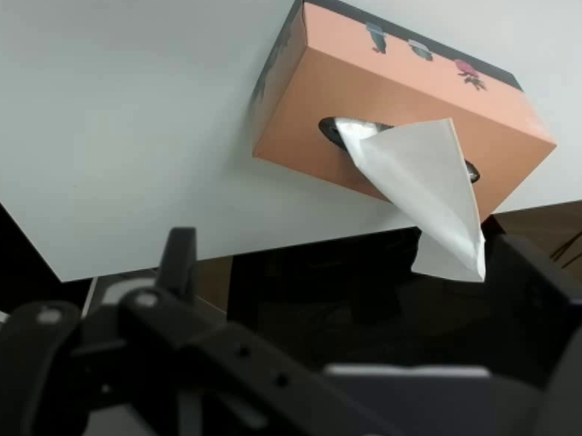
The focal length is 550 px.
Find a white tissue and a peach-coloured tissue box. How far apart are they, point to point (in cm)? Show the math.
White tissue: pixel (406, 156), depth ≈ 41.9 cm
Peach-coloured tissue box: pixel (354, 67), depth ≈ 42.4 cm
Difference in the image plane ≈ 8.0 cm
Depth difference = 42.4 − 41.9 = 0.5 cm
Straight-line distance = √(difference in the image plane² + depth difference²) = √(8.0² + 0.5²) = 8.0 cm
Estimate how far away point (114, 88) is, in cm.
58.5
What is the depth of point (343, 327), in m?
0.863
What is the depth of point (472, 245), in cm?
38.7
